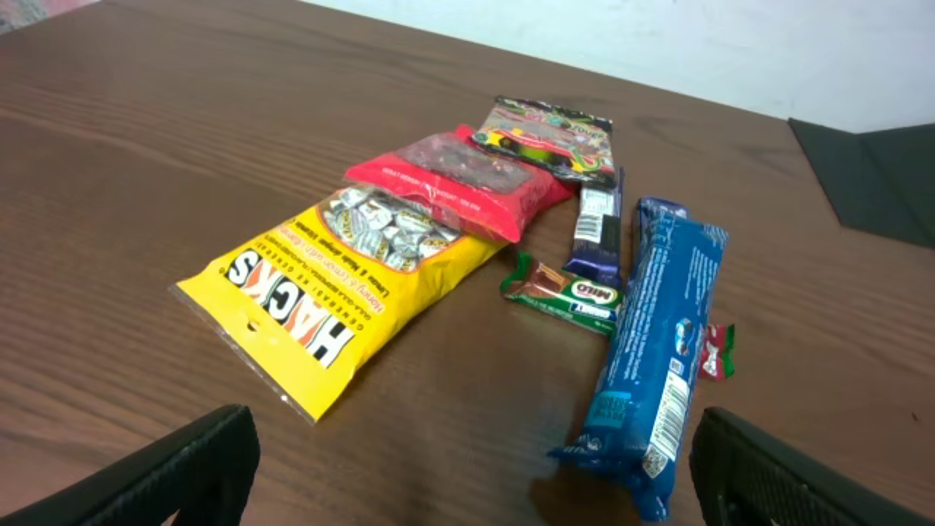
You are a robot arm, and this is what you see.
If x runs from the photo's left edge rightward, is the long shiny blue pack at [659, 351]'s x minus the crinkled red packet at [455, 184]'s x positive? Format: JSON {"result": "yes"}
Using clock directions with 12 straight ahead, is the long shiny blue pack at [659, 351] nearer 3 o'clock or 9 o'clock for someone in front of the camera facing it? Format: JSON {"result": "9 o'clock"}
In a top-to-bottom list of what's in the photo, would the crinkled red packet at [455, 184] be placed after the small green Milo bar at [563, 292]? Format: JSON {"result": "no"}
